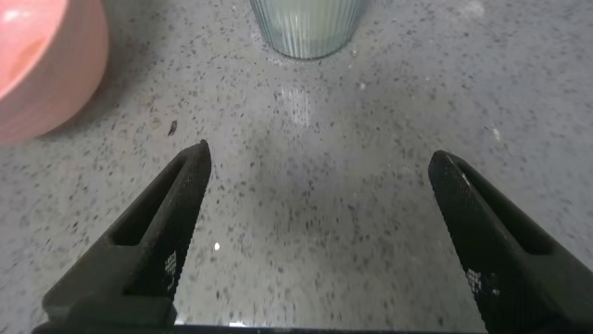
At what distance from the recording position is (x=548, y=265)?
0.233 ft

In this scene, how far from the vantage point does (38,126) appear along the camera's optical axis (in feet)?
0.553

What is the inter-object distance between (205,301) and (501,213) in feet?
0.518

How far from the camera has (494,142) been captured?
0.189 metres

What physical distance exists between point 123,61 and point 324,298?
0.697 ft

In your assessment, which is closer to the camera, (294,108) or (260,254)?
(260,254)

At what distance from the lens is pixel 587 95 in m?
0.192

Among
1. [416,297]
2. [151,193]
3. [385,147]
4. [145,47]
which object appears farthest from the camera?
[145,47]

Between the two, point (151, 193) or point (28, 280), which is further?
point (28, 280)

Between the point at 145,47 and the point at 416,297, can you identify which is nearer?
the point at 416,297

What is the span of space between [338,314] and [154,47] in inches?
8.60

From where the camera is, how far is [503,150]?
0.187m

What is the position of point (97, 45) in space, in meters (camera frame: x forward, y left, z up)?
(0.175, 0.116, 0.073)

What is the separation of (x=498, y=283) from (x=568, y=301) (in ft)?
0.056

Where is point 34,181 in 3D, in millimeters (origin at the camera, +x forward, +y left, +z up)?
(199, 174, -7)

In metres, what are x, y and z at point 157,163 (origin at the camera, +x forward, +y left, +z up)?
(0.197, 0.090, 0.004)

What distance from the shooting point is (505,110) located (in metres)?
0.193

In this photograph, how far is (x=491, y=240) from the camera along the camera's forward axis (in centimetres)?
8.3

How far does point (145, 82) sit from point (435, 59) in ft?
0.665

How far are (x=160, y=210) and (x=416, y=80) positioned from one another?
181 millimetres

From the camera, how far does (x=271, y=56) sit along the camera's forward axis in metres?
0.211

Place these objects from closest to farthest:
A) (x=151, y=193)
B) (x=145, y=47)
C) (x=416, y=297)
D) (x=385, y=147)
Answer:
(x=151, y=193)
(x=416, y=297)
(x=385, y=147)
(x=145, y=47)

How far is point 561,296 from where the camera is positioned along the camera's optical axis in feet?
0.210
